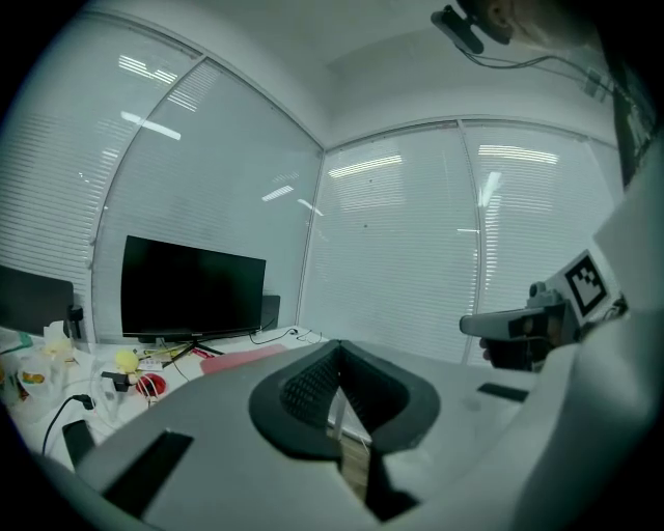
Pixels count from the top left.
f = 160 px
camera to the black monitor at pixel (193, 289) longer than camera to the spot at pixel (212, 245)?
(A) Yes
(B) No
(B) No
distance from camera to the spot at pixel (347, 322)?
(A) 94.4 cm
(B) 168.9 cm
(A) 94.4 cm
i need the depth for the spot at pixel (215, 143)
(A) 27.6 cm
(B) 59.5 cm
(B) 59.5 cm
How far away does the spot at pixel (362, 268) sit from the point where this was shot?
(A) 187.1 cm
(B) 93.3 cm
(B) 93.3 cm
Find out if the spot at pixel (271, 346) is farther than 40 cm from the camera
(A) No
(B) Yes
(B) Yes
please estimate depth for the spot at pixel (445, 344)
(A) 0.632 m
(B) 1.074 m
(A) 0.632 m
